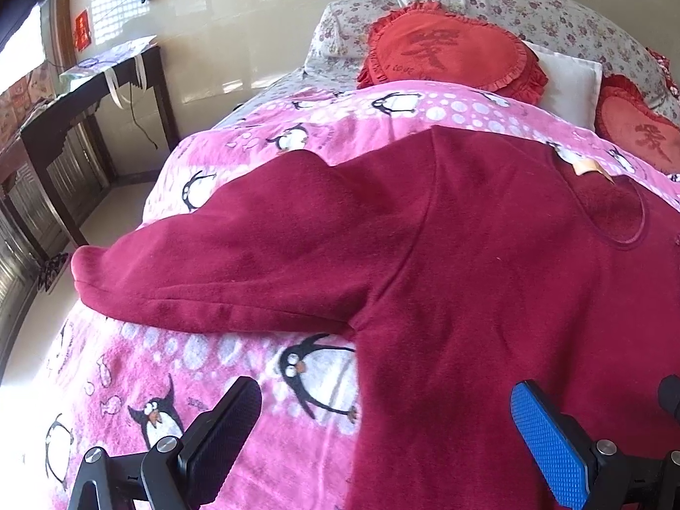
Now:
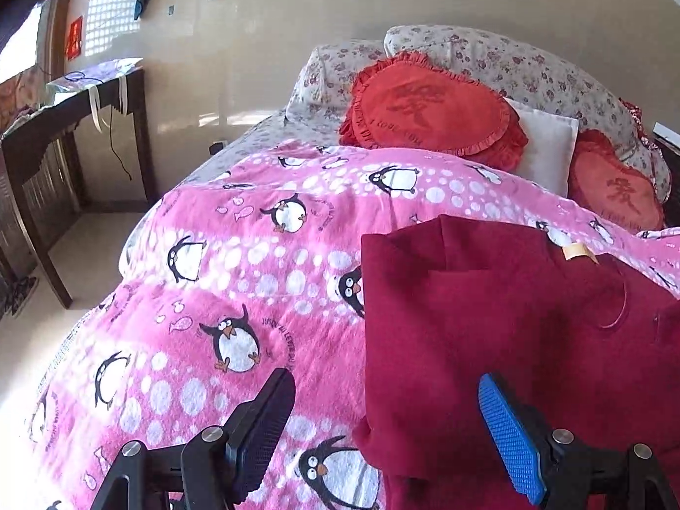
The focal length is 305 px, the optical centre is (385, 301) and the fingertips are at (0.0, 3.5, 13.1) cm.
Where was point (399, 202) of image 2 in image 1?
[399, 121]
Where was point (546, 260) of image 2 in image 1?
[552, 173]
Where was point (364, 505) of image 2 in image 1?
[340, 408]
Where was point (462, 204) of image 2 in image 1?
[463, 121]
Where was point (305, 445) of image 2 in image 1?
[288, 342]
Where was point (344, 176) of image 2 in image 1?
[348, 105]
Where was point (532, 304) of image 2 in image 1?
[538, 217]
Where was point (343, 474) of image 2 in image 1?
[322, 372]
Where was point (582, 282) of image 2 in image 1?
[594, 197]
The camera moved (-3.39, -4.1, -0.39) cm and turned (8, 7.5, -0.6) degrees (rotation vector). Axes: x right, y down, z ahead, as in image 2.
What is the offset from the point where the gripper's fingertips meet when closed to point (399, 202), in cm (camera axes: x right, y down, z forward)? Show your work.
In image 1: (399, 121)
Lens distortion: large, but it mostly cancels out here
With the camera's turn undone = (399, 121) rotated by (-8, -7.5, 0.6) degrees = (361, 174)
Disparity in x = 361 - 399 = -38 px
Pixels from centre = 361 - 385 = -24 px
Depth = (focal length * move right - pixels from centre * move ahead) / disparity = (305 * (-3.39) - (-24) * (-0.39)) / (-38) = (-1033.95 - 9.36) / (-38) = -1043.31 / (-38) = 27.5 cm
Right of the camera: about 1.3 cm
Down from the camera: about -9.2 cm
Offset = (right, down, depth) - fingertips = (1.3, -9.2, 27.5) - (0.0, 3.5, 13.1) = (1.3, -12.7, 14.4) cm
Between the fingers? no
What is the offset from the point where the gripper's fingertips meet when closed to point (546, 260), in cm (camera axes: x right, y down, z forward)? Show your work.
In image 1: (552, 173)
Lens distortion: too large to triangulate
Depth by eye: about 24.5 cm
Right of the camera: about 14.4 cm
Down from the camera: about -3.6 cm
Offset = (right, down, depth) - fingertips = (14.4, -3.6, 24.5) - (0.0, 3.5, 13.1) = (14.4, -7.1, 11.4) cm
Between the fingers? no
